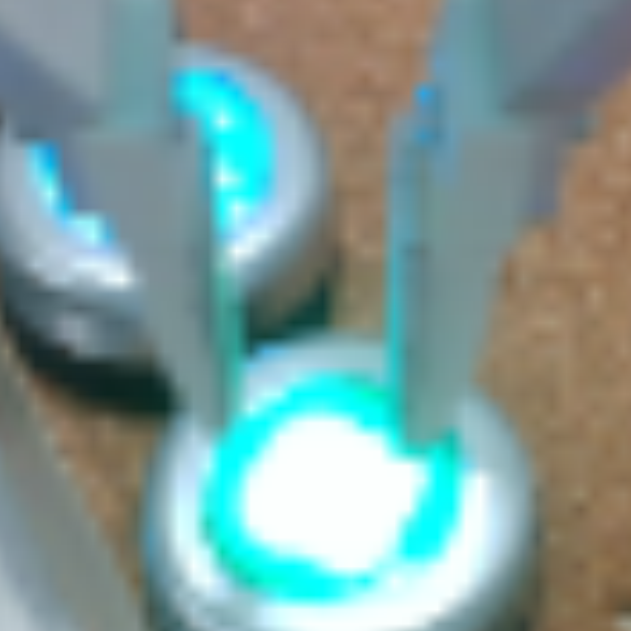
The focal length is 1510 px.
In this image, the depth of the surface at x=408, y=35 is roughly 0.36 m.
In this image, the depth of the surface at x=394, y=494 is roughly 0.24 m.
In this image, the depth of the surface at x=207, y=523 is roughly 0.24 m.
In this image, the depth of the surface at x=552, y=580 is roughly 0.27 m.
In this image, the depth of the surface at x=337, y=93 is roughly 0.35 m.
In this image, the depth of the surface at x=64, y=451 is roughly 0.29 m.
